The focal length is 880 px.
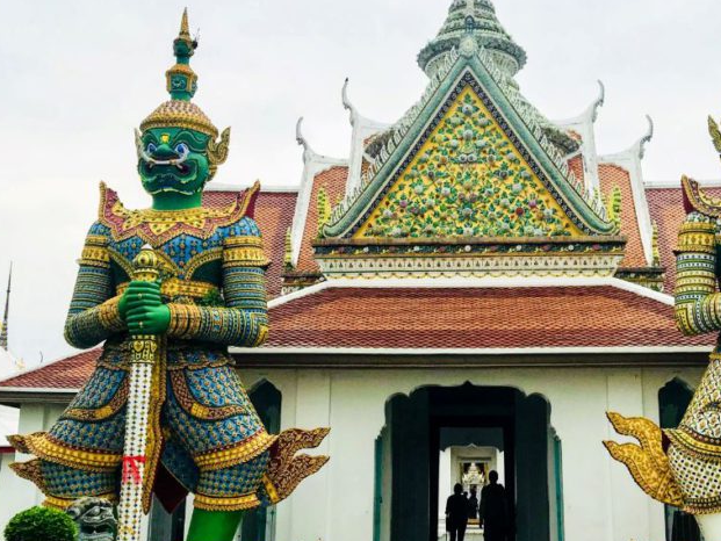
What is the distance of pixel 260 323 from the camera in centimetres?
784

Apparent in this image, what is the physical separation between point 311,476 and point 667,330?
4112 millimetres

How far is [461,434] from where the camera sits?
19.1m

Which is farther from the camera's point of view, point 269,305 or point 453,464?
point 453,464

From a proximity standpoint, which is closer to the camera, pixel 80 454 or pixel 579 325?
pixel 80 454

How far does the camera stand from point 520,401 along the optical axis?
12929 mm

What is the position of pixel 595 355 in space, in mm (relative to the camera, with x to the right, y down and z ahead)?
(2439, 887, 8961)

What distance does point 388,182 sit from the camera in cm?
1135

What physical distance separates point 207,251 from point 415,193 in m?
4.09

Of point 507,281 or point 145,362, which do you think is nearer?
point 145,362

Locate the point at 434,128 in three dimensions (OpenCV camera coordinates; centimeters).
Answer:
(98, -188, 1154)

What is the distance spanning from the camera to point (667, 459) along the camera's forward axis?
7.23 metres

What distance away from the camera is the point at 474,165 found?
11396 mm

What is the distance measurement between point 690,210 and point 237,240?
4040 millimetres

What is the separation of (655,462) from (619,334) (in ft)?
6.50

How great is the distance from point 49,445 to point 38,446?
0.30ft

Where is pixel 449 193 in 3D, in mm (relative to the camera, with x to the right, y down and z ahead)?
(1160, -1001, 11305)

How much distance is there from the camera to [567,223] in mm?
10890

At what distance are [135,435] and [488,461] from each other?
22507 mm

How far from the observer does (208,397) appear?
758 centimetres

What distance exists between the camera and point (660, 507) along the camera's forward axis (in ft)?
29.3

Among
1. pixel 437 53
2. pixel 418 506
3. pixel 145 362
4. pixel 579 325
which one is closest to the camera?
pixel 145 362

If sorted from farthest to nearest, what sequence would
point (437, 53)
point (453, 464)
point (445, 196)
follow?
point (453, 464) > point (437, 53) > point (445, 196)
